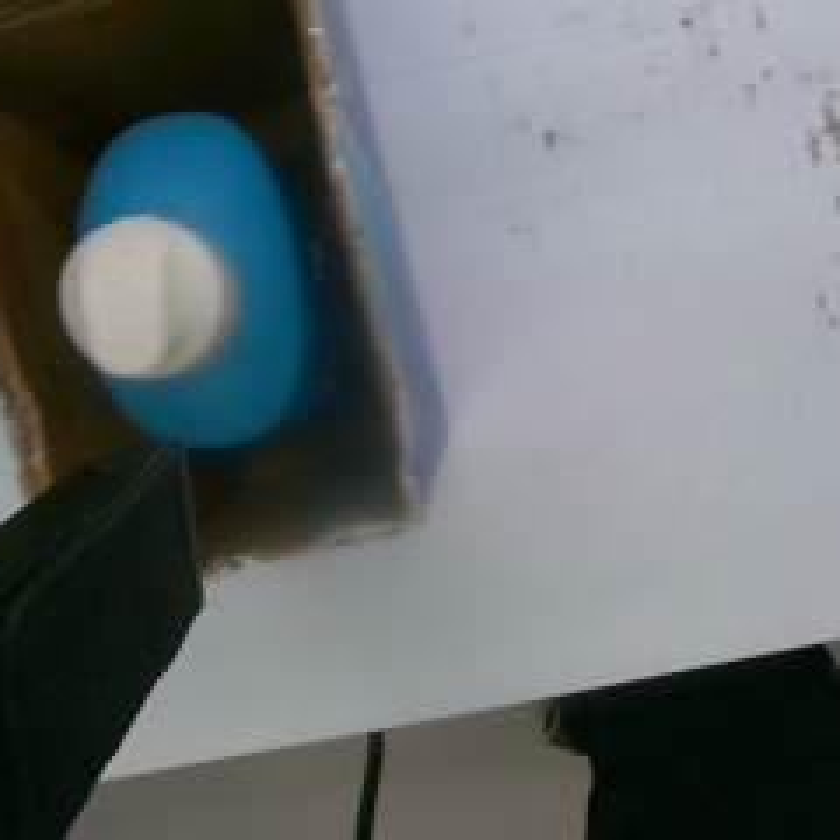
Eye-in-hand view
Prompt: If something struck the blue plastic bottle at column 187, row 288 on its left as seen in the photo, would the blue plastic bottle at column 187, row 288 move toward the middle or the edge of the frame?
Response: The middle.

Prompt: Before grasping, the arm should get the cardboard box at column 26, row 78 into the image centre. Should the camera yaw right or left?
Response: Left.

